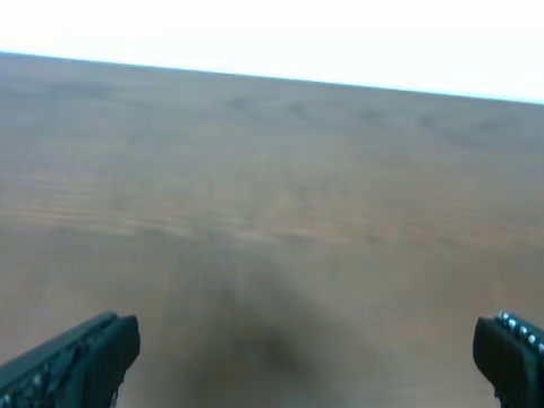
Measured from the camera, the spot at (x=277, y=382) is 0.274 metres away.
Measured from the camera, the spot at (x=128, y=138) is 0.468 metres away.
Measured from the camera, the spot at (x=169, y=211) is 0.389 metres away.
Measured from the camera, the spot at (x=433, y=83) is 0.611 metres away.
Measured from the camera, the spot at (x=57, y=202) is 0.389 metres away.
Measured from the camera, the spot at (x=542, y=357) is 0.071 metres away.
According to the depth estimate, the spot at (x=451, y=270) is 0.354 metres from the camera.
